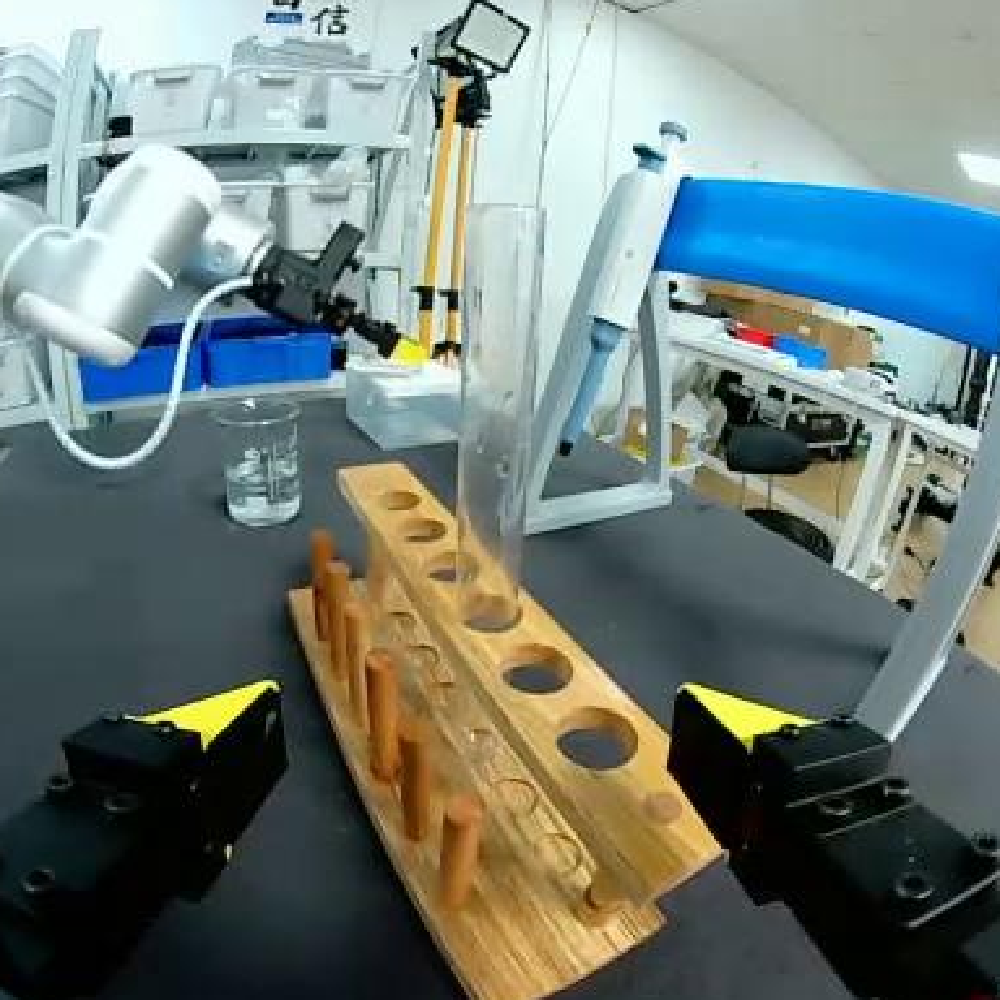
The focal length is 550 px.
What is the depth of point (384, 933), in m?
0.142
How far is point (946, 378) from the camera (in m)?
3.936
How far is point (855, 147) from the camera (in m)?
3.199
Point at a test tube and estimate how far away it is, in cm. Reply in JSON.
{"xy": [503, 235], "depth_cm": 13.0}
